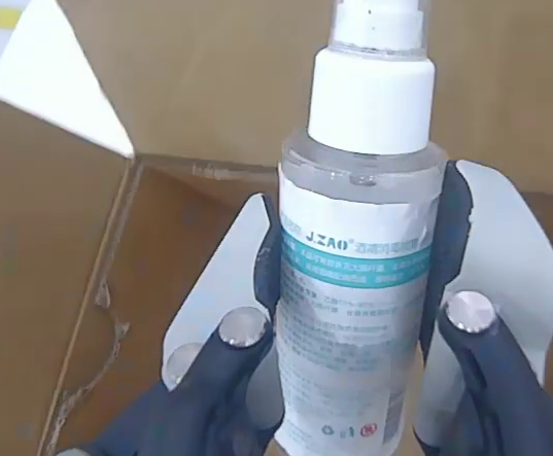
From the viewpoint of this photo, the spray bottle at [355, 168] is 10 centimetres away.
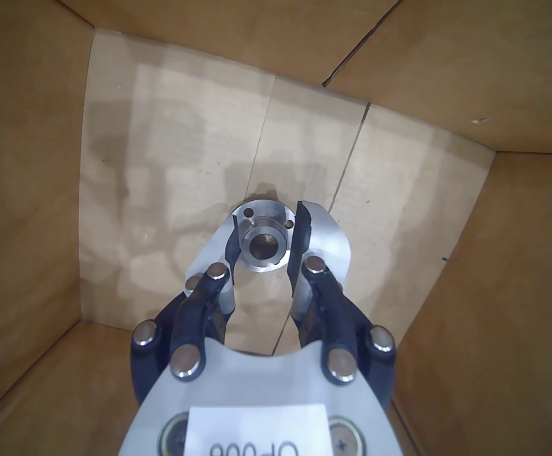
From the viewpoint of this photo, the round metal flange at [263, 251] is 13 centimetres away.
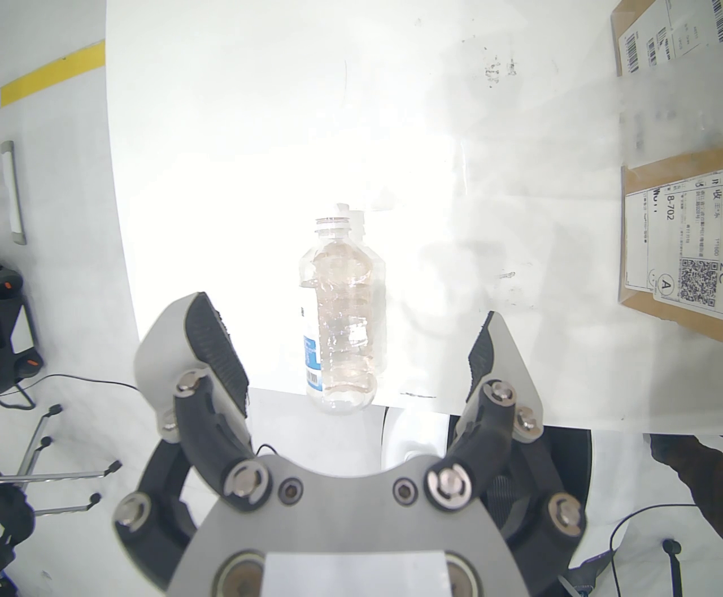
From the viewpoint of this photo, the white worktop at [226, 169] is 27 centimetres away.
